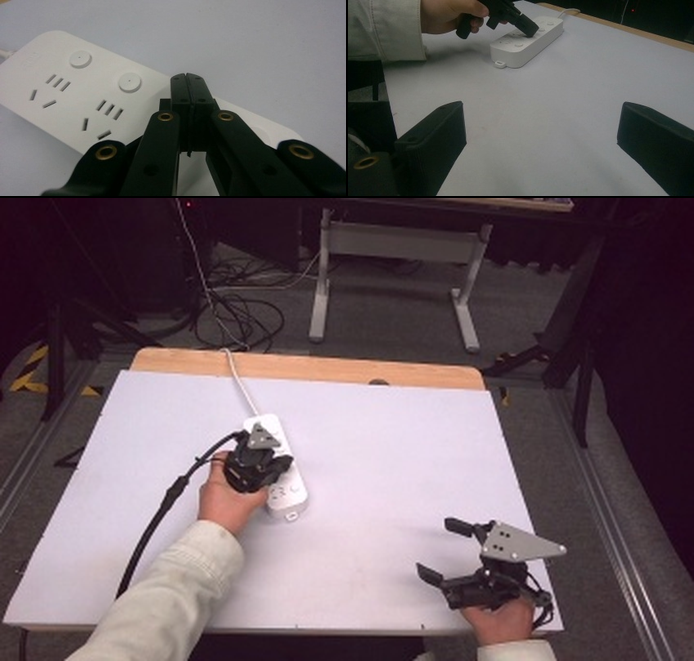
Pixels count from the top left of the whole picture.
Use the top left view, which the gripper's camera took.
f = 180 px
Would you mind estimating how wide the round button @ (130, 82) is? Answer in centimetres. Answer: 1.5
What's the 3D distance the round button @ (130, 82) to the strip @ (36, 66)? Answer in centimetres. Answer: 7.0
